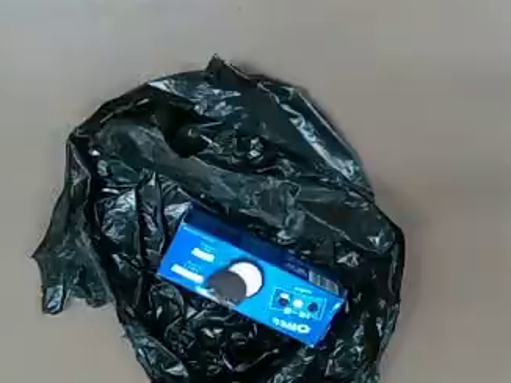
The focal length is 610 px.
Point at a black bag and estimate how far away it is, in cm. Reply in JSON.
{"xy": [229, 159], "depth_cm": 52.0}
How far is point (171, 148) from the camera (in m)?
0.520
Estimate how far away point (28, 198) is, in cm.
61.7
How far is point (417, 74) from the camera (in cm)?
58.9
